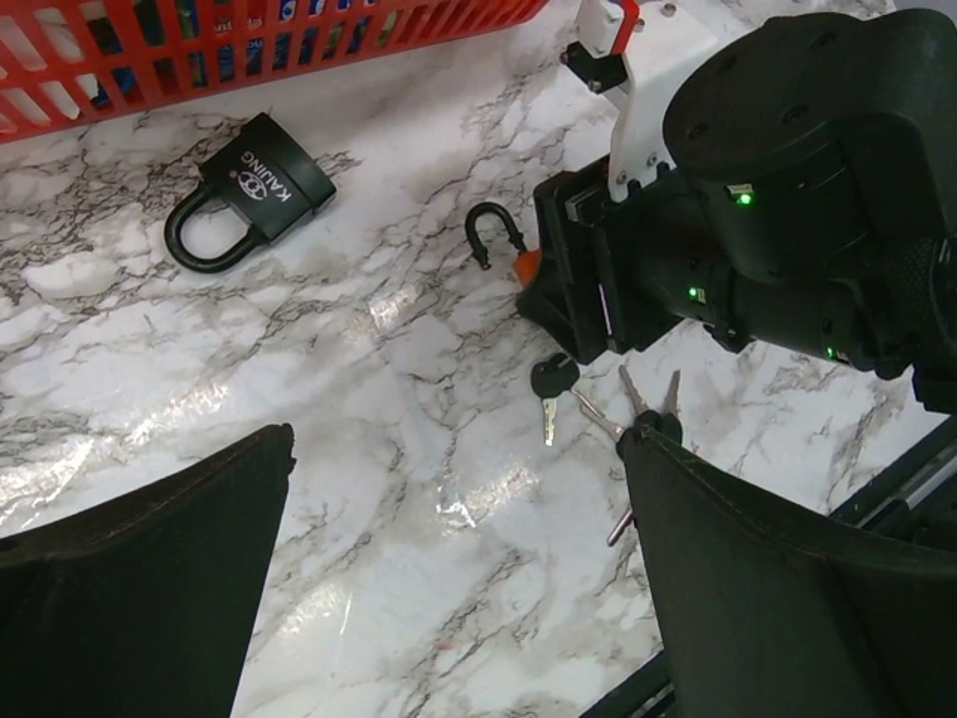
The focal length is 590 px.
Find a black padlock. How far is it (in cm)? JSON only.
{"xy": [263, 175], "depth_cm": 30.8}
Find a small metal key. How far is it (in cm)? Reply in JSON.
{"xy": [557, 374], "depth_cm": 37.4}
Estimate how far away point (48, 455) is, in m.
0.286
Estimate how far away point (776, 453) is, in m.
0.450
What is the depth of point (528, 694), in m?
0.362
